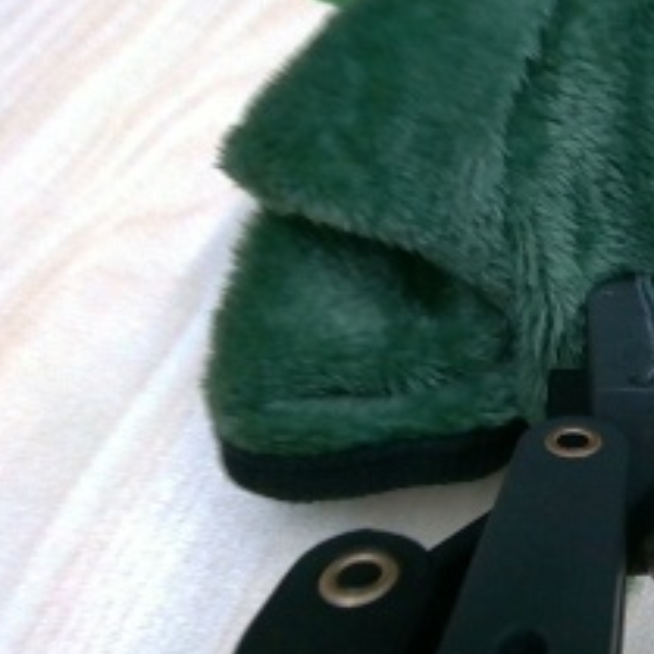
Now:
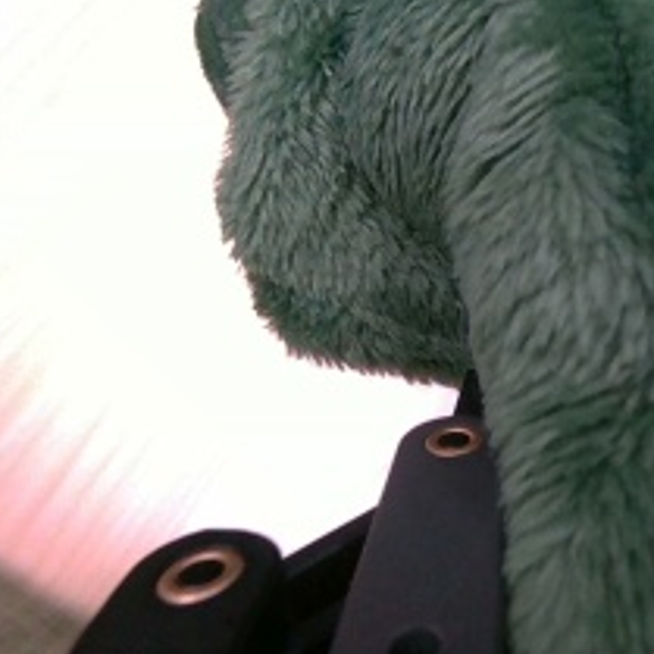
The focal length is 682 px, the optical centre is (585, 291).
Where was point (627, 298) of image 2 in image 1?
moved
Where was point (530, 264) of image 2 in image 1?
moved
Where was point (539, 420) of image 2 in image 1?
moved
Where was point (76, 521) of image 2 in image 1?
out of view
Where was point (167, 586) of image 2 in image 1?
on the gripper
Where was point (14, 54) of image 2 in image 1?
out of view
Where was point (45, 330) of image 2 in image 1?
out of view
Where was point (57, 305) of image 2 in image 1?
out of view
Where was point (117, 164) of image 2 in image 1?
out of view
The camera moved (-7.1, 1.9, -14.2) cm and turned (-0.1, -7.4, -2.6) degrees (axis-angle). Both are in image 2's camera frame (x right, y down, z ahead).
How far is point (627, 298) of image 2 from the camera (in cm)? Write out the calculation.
In image 1: it moved, so can't triangulate
Depth: about 6.4 cm
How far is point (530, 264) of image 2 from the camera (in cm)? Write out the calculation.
In image 1: it moved, so can't triangulate
Depth: about 6.7 cm
